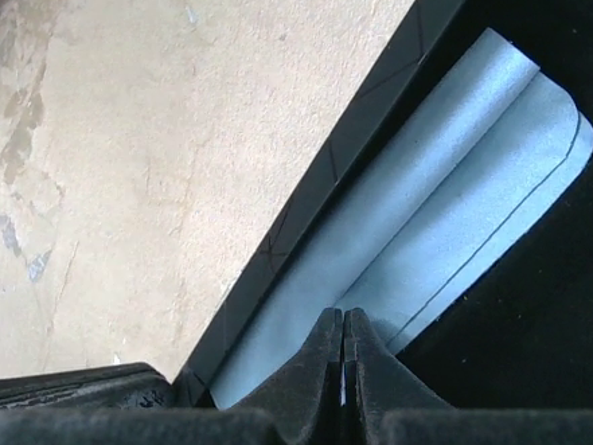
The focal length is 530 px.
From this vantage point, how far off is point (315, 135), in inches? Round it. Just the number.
7
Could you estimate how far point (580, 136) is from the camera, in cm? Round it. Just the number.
12
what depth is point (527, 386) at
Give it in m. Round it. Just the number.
0.12
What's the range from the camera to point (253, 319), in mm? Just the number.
148
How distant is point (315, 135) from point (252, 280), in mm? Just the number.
55
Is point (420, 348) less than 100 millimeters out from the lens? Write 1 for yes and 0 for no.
0
